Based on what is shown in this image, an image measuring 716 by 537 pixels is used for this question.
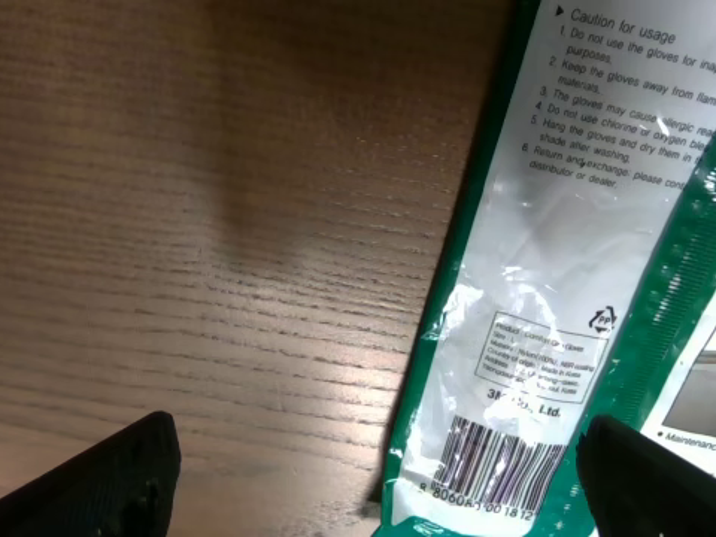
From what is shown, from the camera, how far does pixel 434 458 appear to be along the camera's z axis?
0.499 ft

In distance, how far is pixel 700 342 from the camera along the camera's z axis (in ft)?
0.432

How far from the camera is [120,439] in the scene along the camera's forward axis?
82mm

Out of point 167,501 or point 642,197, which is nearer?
point 167,501

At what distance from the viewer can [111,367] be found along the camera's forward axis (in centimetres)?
15.4

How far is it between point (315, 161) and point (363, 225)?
22 millimetres

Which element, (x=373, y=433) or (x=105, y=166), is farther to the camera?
(x=373, y=433)

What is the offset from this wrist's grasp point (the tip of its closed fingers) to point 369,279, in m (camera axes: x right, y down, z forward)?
(0.001, -0.031, 0.046)

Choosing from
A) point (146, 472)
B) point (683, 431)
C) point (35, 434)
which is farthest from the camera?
point (35, 434)

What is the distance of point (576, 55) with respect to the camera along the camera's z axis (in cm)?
11.2

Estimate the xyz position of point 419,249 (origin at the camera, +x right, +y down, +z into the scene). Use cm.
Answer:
(1.8, -0.5, 13.7)

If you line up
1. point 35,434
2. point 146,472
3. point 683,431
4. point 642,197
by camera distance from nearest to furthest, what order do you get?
1. point 146,472
2. point 642,197
3. point 683,431
4. point 35,434

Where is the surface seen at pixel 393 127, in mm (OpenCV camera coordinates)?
(9, -37, 126)

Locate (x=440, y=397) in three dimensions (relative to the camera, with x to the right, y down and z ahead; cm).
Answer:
(2.5, 3.9, 14.6)

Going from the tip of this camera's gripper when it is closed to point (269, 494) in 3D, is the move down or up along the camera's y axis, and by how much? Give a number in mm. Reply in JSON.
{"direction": "down", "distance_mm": 45}

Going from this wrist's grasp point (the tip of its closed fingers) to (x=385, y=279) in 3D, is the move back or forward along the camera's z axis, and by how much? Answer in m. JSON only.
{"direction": "forward", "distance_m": 0.046}

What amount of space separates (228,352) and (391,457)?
0.061 meters

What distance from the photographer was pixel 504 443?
0.483ft

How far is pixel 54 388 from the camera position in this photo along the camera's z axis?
0.157m

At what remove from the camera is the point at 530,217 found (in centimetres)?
12.5

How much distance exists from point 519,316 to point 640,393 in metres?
0.044

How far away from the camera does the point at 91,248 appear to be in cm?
14.0

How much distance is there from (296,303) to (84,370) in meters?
0.072

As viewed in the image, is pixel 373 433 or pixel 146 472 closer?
pixel 146 472

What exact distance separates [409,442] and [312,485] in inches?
1.60

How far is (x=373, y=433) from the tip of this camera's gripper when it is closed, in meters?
0.067

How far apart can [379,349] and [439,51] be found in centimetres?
8.5
